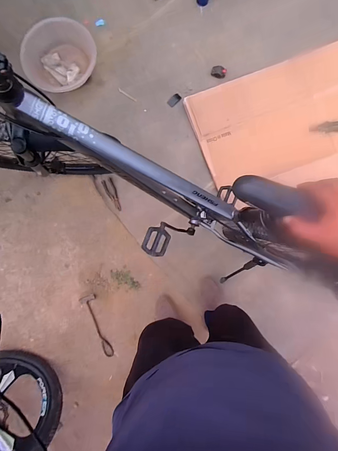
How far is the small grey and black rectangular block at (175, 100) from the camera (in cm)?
129.7
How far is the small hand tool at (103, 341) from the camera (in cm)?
127.2
